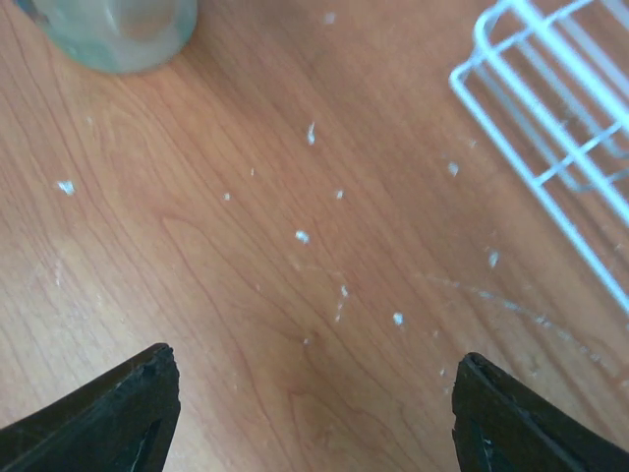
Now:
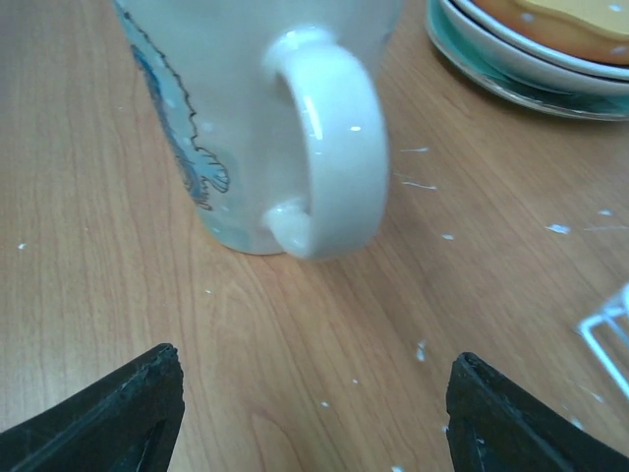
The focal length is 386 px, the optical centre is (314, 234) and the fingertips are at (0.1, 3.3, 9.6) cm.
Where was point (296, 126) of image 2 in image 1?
out of view
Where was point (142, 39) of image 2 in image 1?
out of view
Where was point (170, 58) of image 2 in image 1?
out of view
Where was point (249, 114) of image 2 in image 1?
out of view
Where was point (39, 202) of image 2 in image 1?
out of view
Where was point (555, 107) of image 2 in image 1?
out of view
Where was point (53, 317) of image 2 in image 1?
out of view
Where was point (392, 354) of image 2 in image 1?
[284, 140]
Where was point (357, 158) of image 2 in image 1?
out of view
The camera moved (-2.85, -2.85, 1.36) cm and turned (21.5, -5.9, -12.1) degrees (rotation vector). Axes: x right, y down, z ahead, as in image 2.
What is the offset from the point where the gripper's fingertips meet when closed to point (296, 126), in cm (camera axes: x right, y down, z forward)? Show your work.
In image 1: out of view, so can't triangulate
Depth ≈ 12.3 cm
Right of the camera = (x - centre x) × depth / focal length = (296 - 314) × 12.3 / 386 = -0.6 cm
Down from the camera = (y - centre y) × depth / focal length = (126 - 234) × 12.3 / 386 = -3.4 cm
From the fingertips = (right, down, depth) - fingertips = (-0.6, -3.4, 12.3) - (0.1, 3.3, 9.6) = (-0.7, -6.7, 2.7) cm
Between the fingers? no
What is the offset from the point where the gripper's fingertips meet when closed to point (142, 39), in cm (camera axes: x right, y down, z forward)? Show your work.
In image 1: out of view, so can't triangulate
Depth ≈ 10.4 cm
Right of the camera = (x - centre x) × depth / focal length = (142 - 314) × 10.4 / 386 = -4.6 cm
Down from the camera = (y - centre y) × depth / focal length = (39 - 234) × 10.4 / 386 = -5.3 cm
From the fingertips = (right, down, depth) - fingertips = (-4.6, -5.3, 10.4) - (0.1, 3.3, 9.6) = (-4.7, -8.6, 0.8) cm
Between the fingers? no
